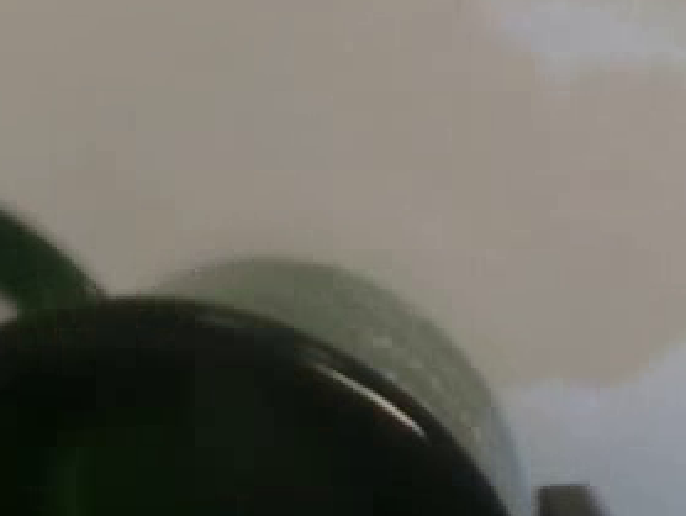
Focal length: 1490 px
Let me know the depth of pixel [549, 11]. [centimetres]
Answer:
Its depth is about 22.9 cm.
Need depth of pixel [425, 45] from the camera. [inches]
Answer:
9.1 in.
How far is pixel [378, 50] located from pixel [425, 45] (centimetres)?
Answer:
The distance is about 0.7 cm.
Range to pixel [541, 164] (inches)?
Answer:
I'd estimate 9.1 in.
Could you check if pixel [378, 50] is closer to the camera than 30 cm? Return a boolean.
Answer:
True
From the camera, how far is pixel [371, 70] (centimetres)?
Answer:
It's about 23.4 cm away.
